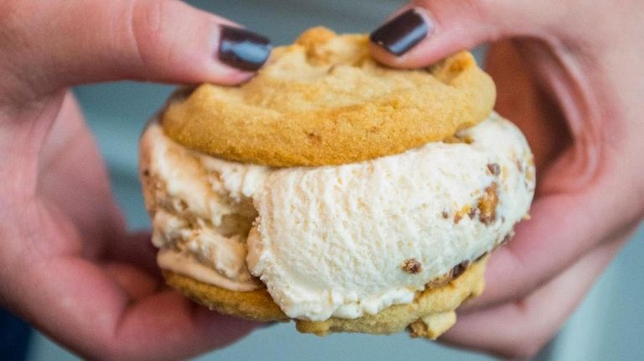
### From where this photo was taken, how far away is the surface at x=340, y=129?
~0.242 m

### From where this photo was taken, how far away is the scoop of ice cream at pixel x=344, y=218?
~0.238 m

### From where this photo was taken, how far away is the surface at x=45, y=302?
~0.301 m

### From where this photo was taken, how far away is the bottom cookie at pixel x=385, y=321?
~0.251 m

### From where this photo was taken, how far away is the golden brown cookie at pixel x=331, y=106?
~0.251 m

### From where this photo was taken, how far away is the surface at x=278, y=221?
~0.241 m

